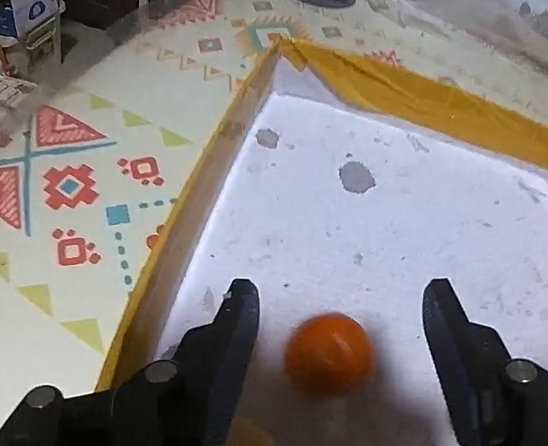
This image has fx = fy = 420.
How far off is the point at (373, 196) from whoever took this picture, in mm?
238 mm or so.
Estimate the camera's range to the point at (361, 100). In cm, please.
Around 27.0 cm.
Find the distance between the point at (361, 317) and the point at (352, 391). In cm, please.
Roughly 4.4 cm in a straight line.
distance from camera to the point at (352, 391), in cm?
The depth is 15.7 cm.
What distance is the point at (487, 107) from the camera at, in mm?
Approximately 249 mm.
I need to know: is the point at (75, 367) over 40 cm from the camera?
nope
